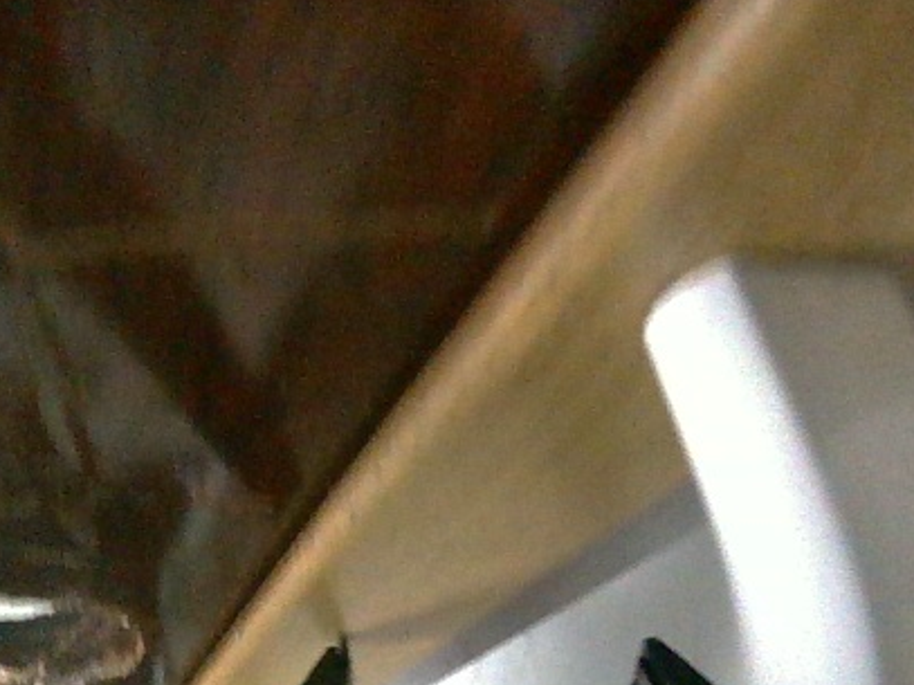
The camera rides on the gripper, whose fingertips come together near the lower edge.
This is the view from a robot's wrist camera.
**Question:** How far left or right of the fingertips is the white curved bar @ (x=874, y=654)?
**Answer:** 0.022 metres to the right or so.

